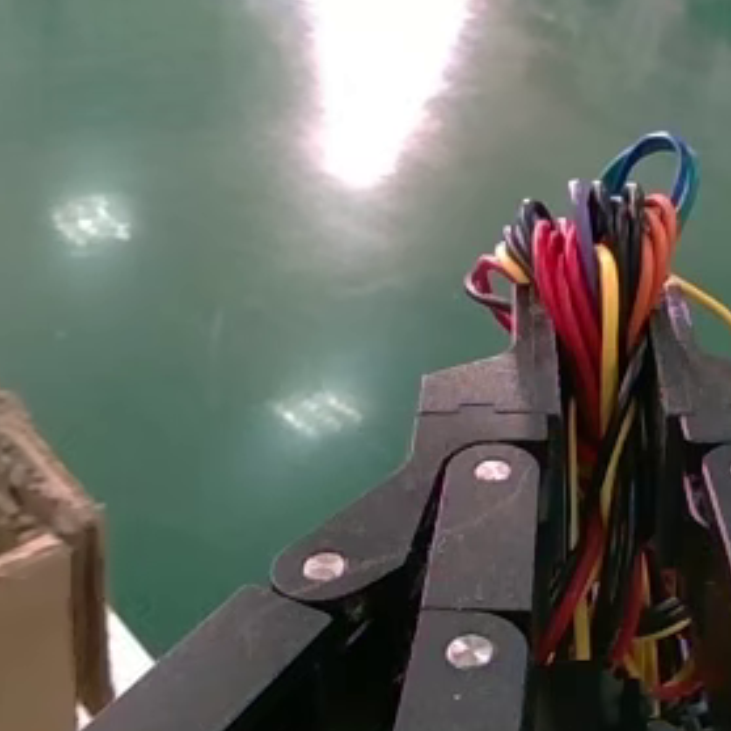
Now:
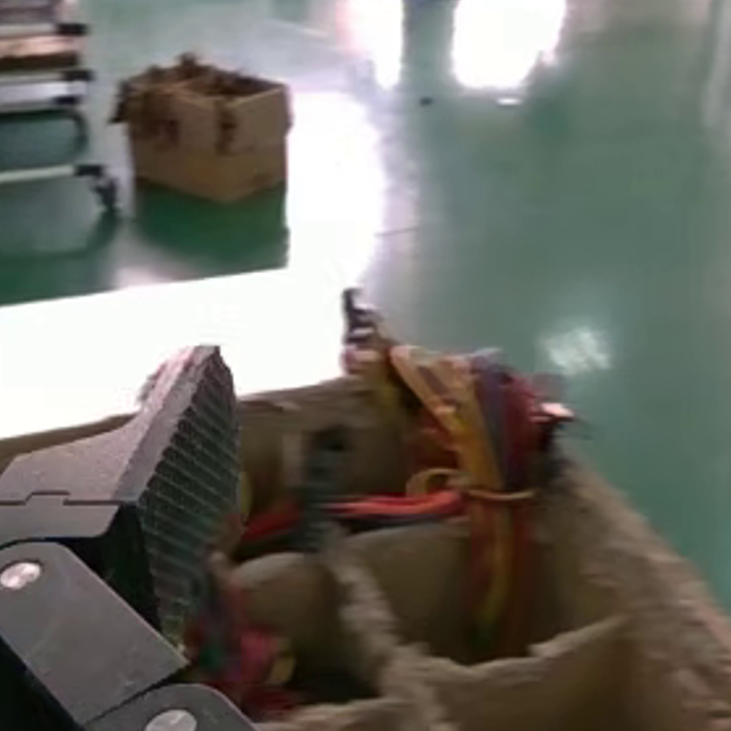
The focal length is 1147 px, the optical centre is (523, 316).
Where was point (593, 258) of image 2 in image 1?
[84, 119]
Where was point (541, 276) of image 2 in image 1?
[24, 138]
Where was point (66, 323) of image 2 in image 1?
out of view
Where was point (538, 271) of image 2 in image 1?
[21, 132]
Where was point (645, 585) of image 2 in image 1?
out of view
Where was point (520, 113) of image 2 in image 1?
out of view
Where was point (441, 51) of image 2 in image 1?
out of view
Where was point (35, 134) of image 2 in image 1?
out of view
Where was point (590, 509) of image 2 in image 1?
out of view
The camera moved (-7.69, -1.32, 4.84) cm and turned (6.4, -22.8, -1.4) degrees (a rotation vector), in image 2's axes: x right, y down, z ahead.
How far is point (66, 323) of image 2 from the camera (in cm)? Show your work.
Same point in image 1: out of view, so can't triangulate
Estimated depth ≈ 109.6 cm
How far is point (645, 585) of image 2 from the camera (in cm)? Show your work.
Same point in image 1: out of view, so can't triangulate
Estimated depth ≈ 43.2 cm
